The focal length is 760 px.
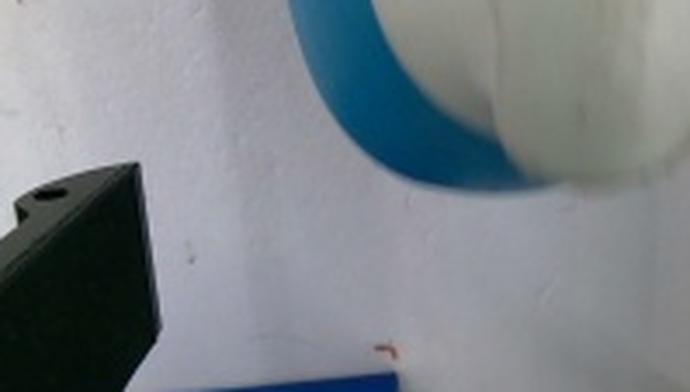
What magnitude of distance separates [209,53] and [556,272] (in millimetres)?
170

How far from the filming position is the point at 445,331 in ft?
1.093

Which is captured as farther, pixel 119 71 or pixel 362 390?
pixel 362 390

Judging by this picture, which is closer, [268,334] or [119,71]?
[119,71]

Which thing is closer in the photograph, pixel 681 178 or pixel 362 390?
pixel 681 178

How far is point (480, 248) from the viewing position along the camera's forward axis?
318 mm

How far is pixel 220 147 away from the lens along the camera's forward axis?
1.019ft

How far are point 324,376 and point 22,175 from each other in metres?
0.152

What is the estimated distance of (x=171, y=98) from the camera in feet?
1.001

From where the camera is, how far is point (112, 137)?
312mm

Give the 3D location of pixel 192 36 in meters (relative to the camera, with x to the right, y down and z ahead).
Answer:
(-0.058, -0.061, 0.296)

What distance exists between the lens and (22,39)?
30.1cm

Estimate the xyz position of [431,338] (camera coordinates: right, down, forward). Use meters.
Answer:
(0.039, 0.063, 0.334)

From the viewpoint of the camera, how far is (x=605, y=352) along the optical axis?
33.2 centimetres

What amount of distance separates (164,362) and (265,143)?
0.112m

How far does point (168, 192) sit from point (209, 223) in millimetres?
21

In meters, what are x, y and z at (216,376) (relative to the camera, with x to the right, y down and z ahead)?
(-0.056, 0.080, 0.347)

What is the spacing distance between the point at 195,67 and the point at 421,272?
0.125m

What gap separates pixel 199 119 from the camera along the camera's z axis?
307 mm

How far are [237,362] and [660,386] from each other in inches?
7.63

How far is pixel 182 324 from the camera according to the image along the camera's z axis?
0.339 m
